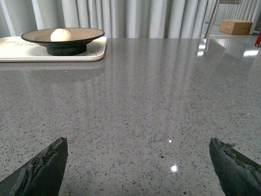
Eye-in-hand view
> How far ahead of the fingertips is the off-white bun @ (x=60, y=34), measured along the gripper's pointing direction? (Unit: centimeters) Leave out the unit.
41.0
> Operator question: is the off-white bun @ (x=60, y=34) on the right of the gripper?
no
